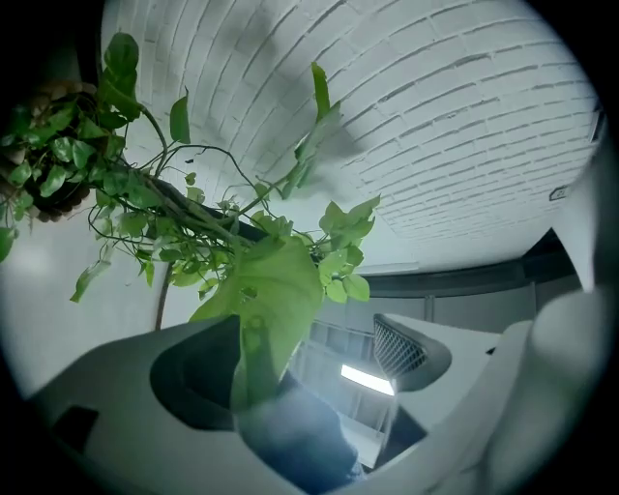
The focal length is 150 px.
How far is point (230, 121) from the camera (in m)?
0.397
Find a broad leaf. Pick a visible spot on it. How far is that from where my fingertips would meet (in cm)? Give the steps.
Where the fingertips would meet: at (317, 314), depth ≈ 11.0 cm
Broad leaf: at (355, 286), depth ≈ 69.2 cm
Ahead = object depth - fingertip depth = 69.2 - 11.0 = 58.2 cm
Right of the fingertips ≈ 23.2 cm
Down from the fingertips ≈ 14.4 cm
Distance = √(ahead² + right² + down²) = √(58.2² + 23.2² + 14.4²) = 64.3 cm
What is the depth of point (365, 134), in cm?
40.0
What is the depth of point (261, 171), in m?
0.630
